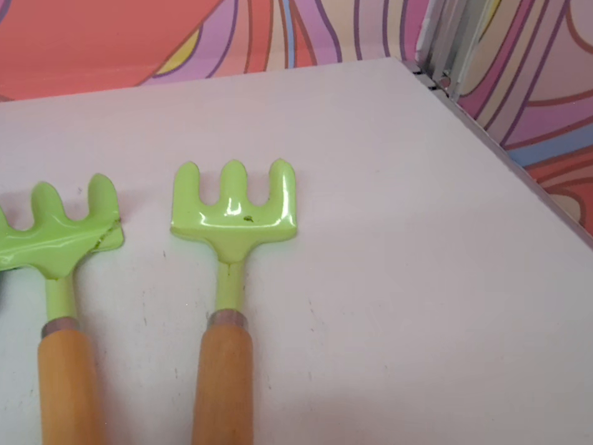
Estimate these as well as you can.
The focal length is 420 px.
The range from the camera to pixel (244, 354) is 164 millimeters.
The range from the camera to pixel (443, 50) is 442 millimeters.
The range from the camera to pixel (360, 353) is 196 millimeters.
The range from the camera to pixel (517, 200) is 302 millimeters.
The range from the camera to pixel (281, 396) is 175 millimeters.
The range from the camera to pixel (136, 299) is 200 millimeters.
